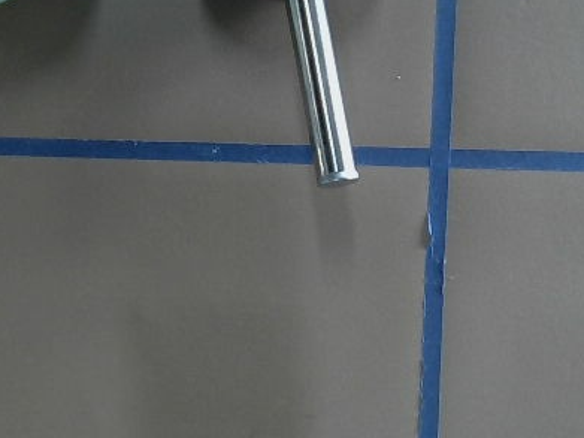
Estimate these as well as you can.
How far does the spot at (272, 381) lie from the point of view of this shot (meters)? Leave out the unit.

0.367

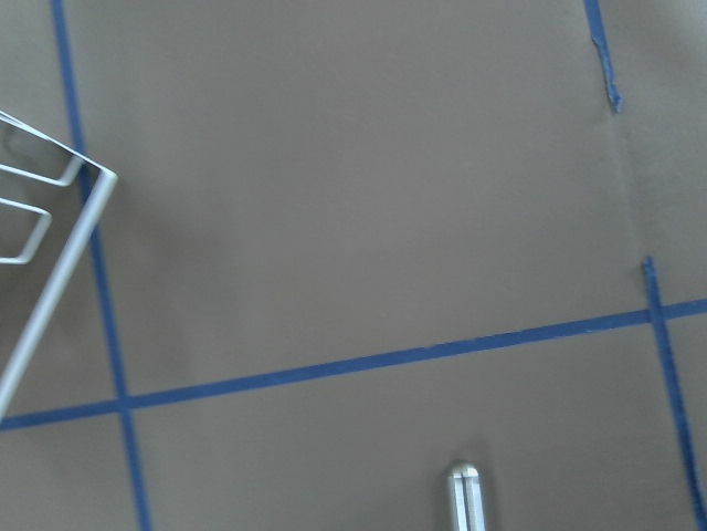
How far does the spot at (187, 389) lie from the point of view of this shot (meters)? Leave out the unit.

0.369

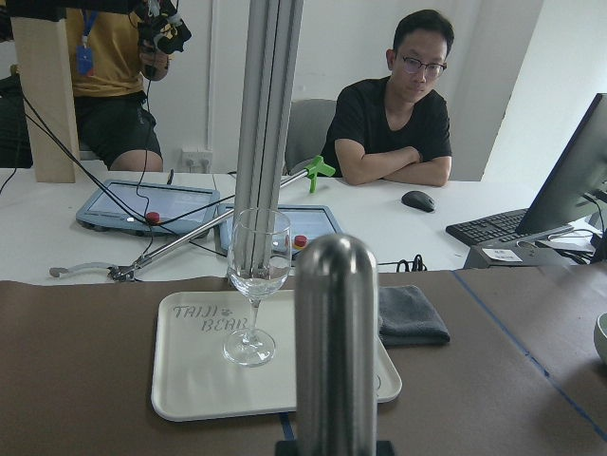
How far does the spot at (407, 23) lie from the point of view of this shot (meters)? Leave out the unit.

1.385

